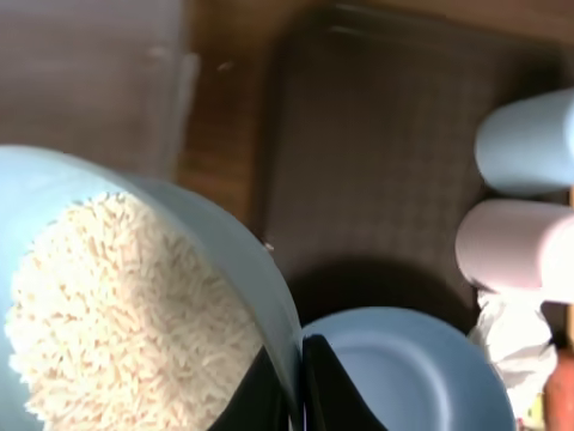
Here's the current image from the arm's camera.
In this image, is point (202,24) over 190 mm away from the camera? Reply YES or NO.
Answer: YES.
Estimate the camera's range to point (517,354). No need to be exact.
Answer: 282 mm.
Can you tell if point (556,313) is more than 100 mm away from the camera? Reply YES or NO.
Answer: YES.
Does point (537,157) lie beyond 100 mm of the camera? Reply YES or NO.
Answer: YES.
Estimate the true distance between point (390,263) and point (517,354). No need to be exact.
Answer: 113 mm.
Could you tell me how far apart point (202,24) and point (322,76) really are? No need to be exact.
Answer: 96 mm.
